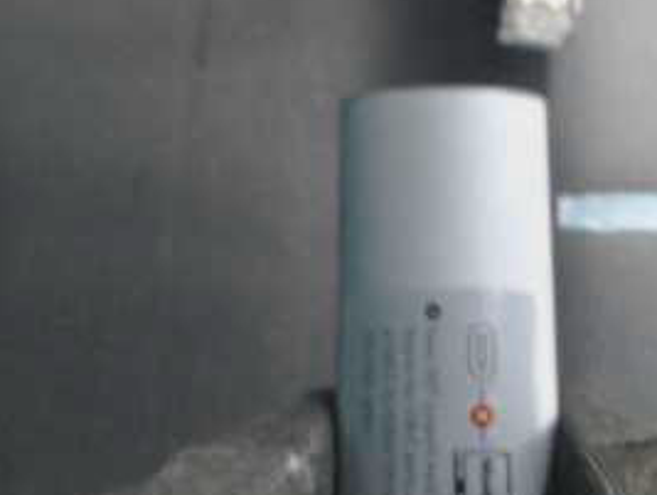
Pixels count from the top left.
Query: Give me the direct distance from point [451, 301] to point [390, 134]. Measure in centimeters.
Result: 1.7 centimetres
Query: Give me the depth of point [478, 65]. Measure in centimeters.
Result: 23.9 centimetres
Query: Depth reading at point [500, 456], in centimeters?
Result: 13.6 centimetres
